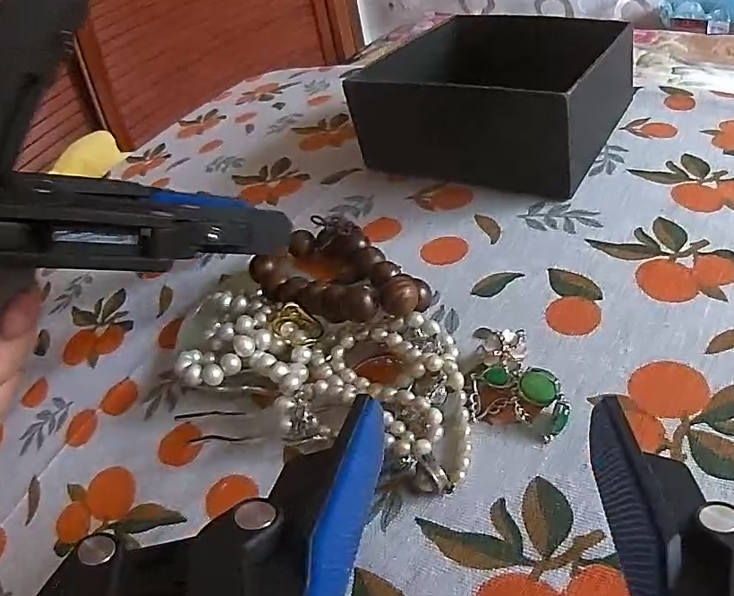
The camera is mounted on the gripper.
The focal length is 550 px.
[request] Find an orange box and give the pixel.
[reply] no orange box visible
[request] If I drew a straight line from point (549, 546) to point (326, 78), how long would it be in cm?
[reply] around 44.0 cm
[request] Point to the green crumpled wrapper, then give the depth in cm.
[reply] green crumpled wrapper not found
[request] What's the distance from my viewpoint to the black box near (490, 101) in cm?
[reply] around 23.6 cm
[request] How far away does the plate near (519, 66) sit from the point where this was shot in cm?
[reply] not in frame
